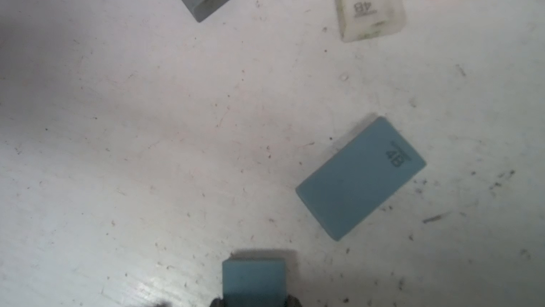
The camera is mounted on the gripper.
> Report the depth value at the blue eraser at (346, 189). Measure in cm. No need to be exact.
9 centimetres
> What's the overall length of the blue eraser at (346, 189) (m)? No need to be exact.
0.04 metres
